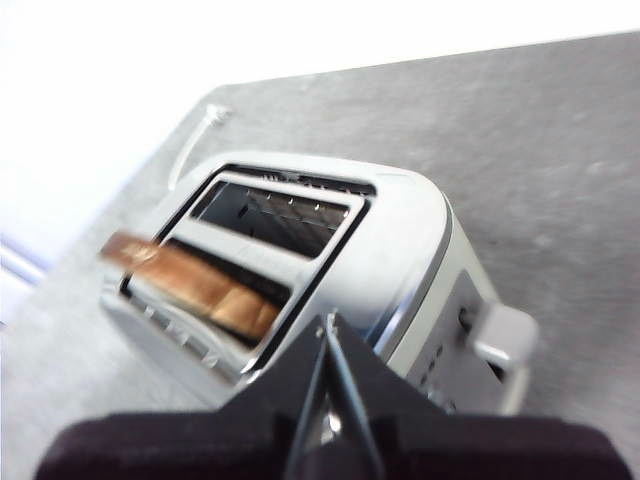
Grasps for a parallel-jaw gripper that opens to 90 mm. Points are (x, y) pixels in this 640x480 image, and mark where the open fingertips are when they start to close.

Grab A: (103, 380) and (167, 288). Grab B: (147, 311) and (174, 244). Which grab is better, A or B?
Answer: B

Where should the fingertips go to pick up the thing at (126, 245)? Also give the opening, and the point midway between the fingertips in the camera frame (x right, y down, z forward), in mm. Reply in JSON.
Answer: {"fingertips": [[154, 318], [199, 250]], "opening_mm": 44, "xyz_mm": [-83, 25, 250]}

